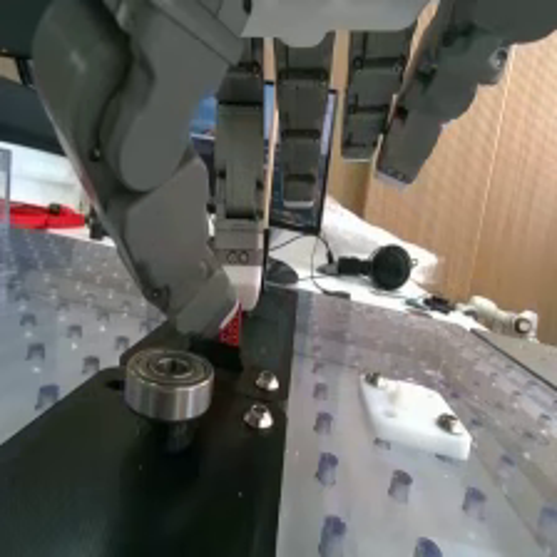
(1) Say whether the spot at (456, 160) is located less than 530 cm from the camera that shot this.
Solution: yep
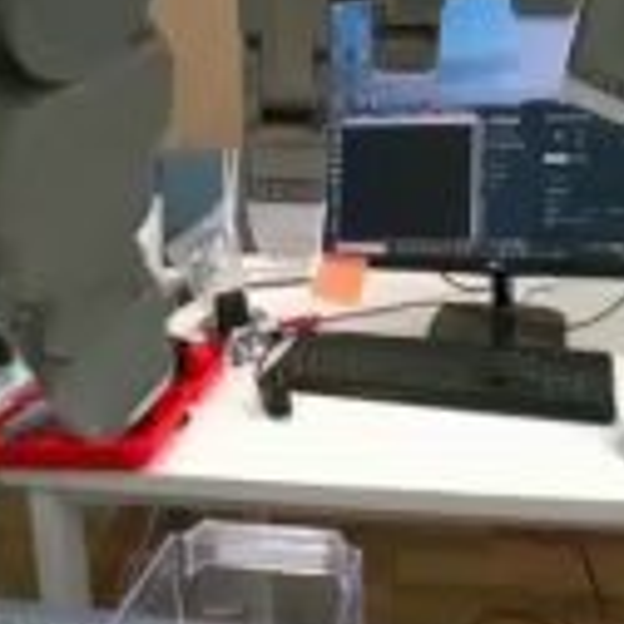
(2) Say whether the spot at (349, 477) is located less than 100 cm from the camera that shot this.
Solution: yep
